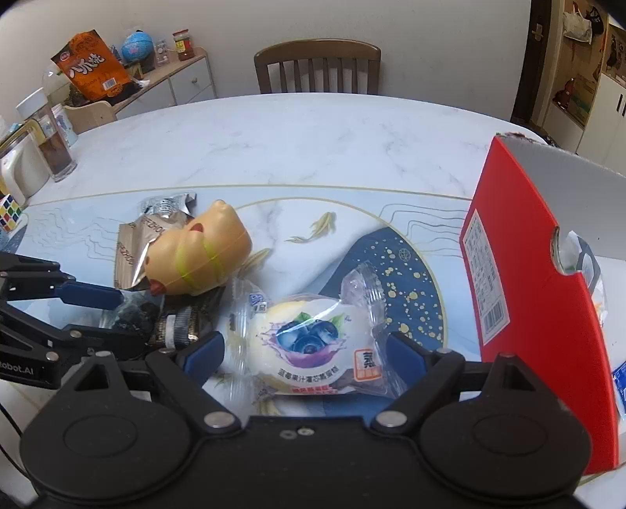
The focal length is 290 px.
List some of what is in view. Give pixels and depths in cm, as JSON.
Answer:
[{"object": "blueberry cake packet", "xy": [313, 340], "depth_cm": 14.9}, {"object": "red shoe box", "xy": [539, 297], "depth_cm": 11.3}]

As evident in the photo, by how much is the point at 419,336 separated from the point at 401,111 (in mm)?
388

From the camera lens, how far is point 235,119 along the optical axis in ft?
1.41

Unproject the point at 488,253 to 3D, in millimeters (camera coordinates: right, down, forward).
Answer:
(129, -10, 179)

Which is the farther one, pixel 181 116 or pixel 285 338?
pixel 181 116

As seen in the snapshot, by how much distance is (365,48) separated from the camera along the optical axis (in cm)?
79.0

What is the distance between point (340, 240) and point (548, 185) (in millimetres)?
193

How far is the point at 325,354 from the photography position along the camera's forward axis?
0.483ft

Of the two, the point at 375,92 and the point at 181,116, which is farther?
the point at 375,92

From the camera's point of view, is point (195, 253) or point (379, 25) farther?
point (379, 25)

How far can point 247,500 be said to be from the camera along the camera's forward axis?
0.04 m

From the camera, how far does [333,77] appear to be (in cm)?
93.4

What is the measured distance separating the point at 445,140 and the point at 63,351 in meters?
0.46

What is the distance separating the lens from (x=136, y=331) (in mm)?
165

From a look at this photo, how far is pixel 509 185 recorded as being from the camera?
5.71 inches

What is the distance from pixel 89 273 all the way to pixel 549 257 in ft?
1.25

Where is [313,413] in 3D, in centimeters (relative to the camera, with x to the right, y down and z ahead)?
(0.4, 9.0, 16.4)

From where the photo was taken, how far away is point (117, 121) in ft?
1.82
